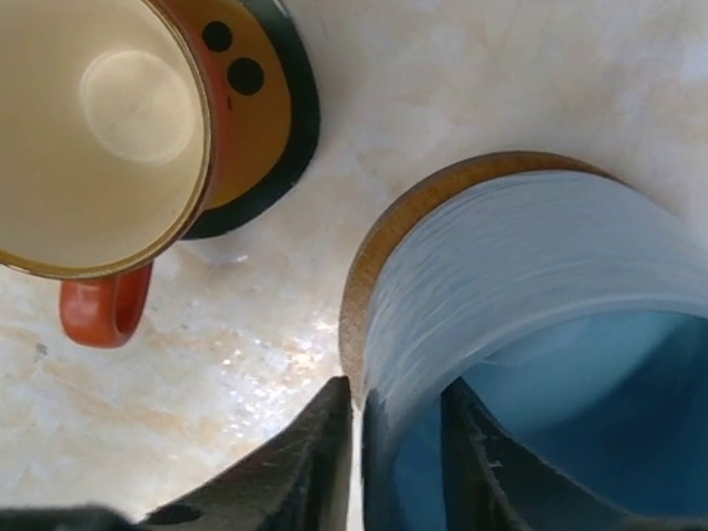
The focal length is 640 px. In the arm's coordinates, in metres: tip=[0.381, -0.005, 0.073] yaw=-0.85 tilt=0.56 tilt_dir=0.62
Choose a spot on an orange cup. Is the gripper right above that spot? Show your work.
Orange cup: pixel (52, 93)
Spot straight below the gripper: (397, 393)
Error right in the image ≈ -0.084 m
Error up in the image ≈ 0.066 m
Image right, in the arm's axes = (cos(yaw), sin(yaw)) = (cos(-0.85), sin(-0.85)) = (0.660, -0.751)
Image up, in the arm's axes = (-sin(yaw), cos(yaw)) = (0.751, 0.660)
Move = error right × image right + error up × image up = -0.084 × (0.660, -0.751) + 0.066 × (0.751, 0.660) = (-0.006, 0.107) m
New position = tip + move = (0.381, -0.005) + (-0.006, 0.107) = (0.375, 0.102) m
Length of the move = √((-0.006)² + 0.107²) = 0.107 m
Lined up (within 0.02 m)? 0.107 ≥ 0.02, so no
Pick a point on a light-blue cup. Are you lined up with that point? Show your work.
Light-blue cup: pixel (555, 297)
Spot straight below the gripper: (397, 393)
Error right in the image ≈ 0.025 m
Error up in the image ≈ 0.033 m
Image right, in the arm's axes = (cos(yaw), sin(yaw)) = (cos(-0.85), sin(-0.85)) = (0.660, -0.751)
Image up, in the arm's axes = (-sin(yaw), cos(yaw)) = (0.751, 0.660)
Move = error right × image right + error up × image up = 0.025 × (0.660, -0.751) + 0.033 × (0.751, 0.660) = (0.041, 0.003) m
New position = tip + move = (0.381, -0.005) + (0.041, 0.003) = (0.422, -0.002) m
Length of the move = √(0.041² + 0.003²) = 0.041 m
Lined up (within 0.02 m)? 0.041 ≥ 0.02, so no
